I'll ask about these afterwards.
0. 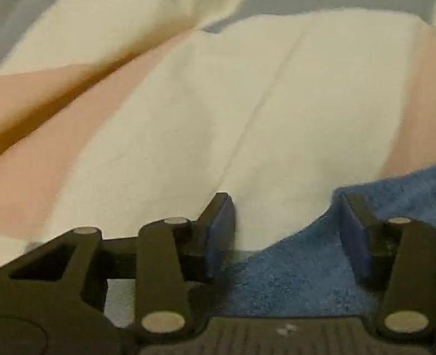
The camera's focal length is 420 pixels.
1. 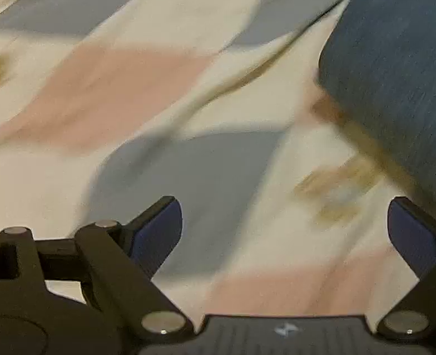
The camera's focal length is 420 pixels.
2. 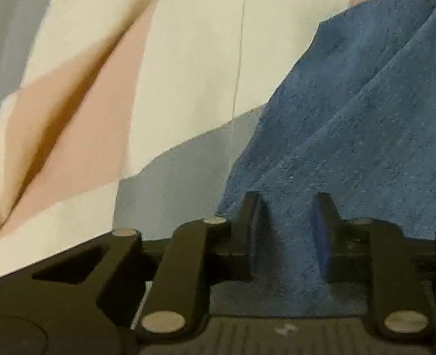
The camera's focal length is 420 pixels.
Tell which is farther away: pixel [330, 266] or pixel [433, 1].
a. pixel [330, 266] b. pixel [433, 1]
b
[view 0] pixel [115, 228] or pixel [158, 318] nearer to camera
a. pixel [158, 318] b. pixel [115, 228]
a
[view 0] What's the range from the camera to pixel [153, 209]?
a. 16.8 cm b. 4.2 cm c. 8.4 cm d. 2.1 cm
a
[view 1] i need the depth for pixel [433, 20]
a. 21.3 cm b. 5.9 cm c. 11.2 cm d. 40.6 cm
a
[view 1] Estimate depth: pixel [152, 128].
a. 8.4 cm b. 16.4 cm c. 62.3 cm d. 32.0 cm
d
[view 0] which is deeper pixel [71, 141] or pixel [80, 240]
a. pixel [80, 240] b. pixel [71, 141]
b
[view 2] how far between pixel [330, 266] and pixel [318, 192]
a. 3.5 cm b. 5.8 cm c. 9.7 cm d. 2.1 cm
b
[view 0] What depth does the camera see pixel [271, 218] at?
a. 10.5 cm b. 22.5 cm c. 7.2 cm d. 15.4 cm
d
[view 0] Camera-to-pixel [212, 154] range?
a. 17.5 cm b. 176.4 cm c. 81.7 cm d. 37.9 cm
a
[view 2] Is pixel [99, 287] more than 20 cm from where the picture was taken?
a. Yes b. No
b
